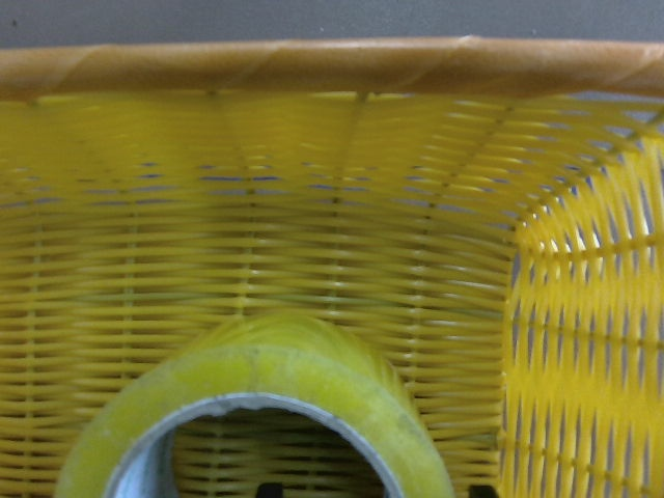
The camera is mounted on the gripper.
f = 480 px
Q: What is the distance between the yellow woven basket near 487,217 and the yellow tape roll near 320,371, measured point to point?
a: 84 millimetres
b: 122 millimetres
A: a
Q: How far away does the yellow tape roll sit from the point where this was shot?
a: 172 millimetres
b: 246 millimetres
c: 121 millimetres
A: c
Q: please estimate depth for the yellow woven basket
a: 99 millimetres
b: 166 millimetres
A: b
